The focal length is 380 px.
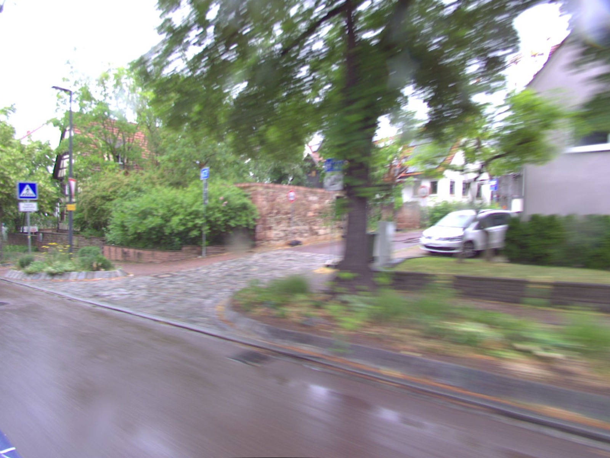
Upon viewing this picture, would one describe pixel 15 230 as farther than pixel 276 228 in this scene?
Yes

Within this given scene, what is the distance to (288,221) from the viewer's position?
19818 millimetres

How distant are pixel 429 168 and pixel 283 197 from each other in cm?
836

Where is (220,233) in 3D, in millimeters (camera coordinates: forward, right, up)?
(17410, -3953, -179)

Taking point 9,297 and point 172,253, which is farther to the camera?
point 172,253

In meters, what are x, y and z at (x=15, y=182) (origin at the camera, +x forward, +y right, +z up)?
(15.47, -12.43, 1.94)

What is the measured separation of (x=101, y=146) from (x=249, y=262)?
1928 centimetres

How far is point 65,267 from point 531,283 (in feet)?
42.9

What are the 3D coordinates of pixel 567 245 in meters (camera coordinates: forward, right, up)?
(10.37, 6.76, -0.41)

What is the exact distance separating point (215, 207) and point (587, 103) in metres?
14.0

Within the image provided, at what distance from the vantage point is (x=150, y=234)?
52.9 feet

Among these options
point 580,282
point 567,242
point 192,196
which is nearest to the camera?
point 580,282

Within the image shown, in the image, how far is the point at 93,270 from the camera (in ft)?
40.6

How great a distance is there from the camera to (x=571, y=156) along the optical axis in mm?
11635

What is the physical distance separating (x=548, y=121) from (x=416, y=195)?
2483cm

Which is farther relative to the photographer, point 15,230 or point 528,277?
point 15,230

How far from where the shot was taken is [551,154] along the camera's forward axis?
34.4 ft

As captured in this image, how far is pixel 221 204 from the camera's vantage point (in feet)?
56.0

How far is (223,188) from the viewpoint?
58.9ft

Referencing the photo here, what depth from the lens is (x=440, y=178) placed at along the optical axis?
13.4m

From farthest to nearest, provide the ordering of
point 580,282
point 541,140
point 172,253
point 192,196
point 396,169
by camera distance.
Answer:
point 396,169 → point 192,196 → point 172,253 → point 541,140 → point 580,282

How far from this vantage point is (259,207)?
18.3m

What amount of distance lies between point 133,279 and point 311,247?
8856 mm
